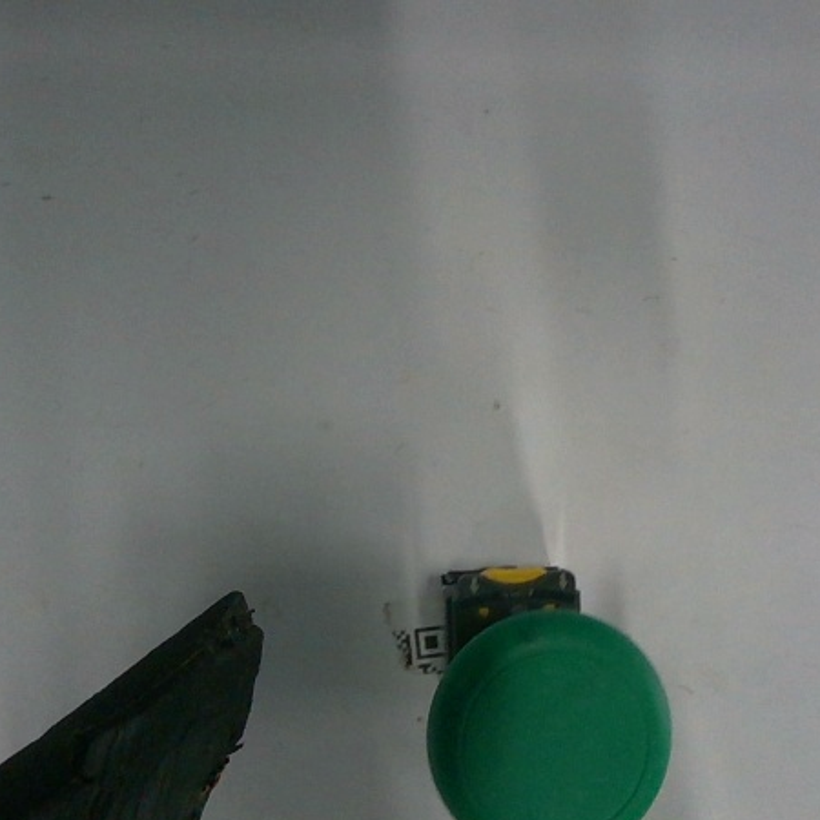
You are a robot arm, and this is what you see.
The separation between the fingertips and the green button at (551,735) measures 0.021 meters.
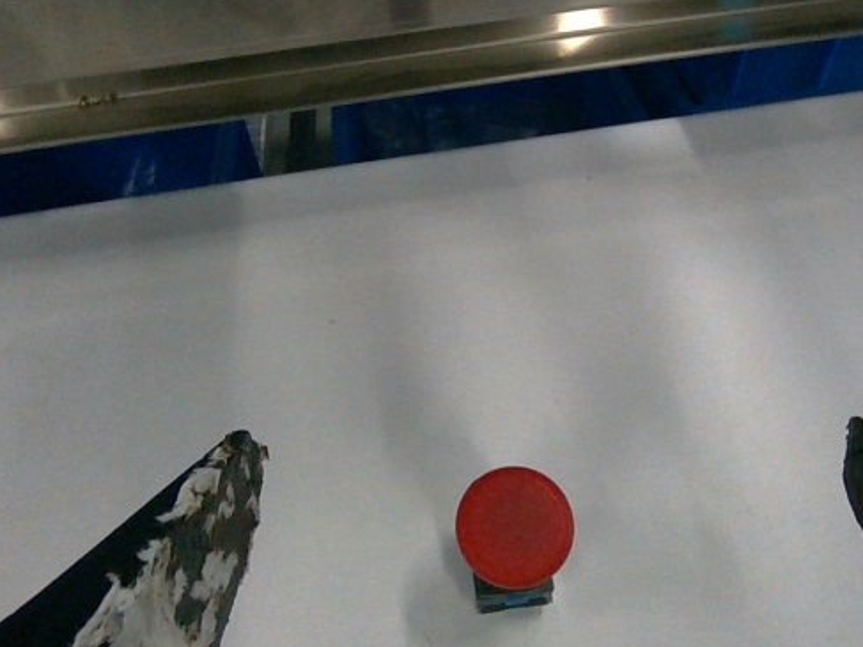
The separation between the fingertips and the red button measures 0.137 meters.
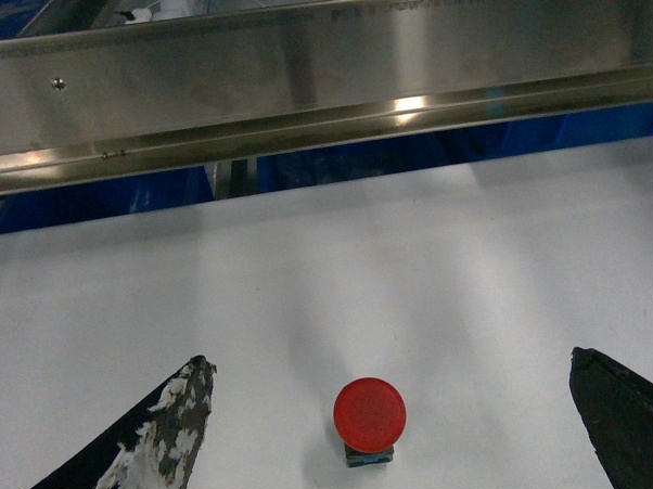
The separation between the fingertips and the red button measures 0.137 meters.
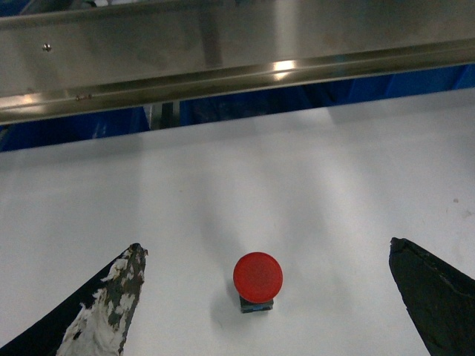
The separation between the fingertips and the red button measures 0.136 meters.
